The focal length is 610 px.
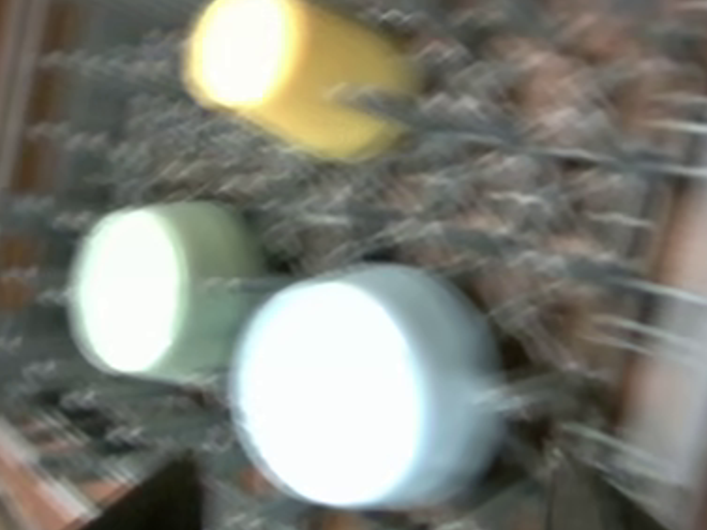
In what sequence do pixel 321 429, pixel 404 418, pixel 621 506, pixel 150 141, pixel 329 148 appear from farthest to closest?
pixel 150 141
pixel 329 148
pixel 321 429
pixel 404 418
pixel 621 506

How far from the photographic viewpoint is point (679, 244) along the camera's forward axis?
0.26 m

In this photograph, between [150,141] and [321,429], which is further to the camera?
[150,141]

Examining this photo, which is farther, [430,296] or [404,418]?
[430,296]

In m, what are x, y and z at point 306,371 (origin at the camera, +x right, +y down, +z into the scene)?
(-0.020, 0.047, 0.271)

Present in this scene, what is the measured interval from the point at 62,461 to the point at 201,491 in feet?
1.21

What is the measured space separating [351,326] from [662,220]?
0.482 feet

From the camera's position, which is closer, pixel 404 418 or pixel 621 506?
pixel 621 506

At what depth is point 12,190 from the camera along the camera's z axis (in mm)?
472

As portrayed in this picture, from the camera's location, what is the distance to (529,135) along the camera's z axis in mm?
297

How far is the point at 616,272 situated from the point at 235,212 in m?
0.23

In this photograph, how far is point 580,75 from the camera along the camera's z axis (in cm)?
28.6

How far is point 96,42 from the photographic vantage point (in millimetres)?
482

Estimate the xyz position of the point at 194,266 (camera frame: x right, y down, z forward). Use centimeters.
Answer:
(-8.7, 0.1, 33.6)

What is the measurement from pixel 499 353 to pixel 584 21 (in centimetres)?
16.7

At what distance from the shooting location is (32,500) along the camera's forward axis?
1.932ft

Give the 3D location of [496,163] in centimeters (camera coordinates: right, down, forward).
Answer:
(7.3, -5.1, 30.5)

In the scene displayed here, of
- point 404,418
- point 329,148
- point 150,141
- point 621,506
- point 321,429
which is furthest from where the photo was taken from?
point 150,141

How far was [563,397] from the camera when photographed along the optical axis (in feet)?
0.93

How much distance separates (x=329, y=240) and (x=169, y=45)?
230 mm

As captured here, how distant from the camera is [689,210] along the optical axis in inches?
10.21

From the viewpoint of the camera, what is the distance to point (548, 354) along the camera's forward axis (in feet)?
0.95

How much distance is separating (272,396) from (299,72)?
147 millimetres
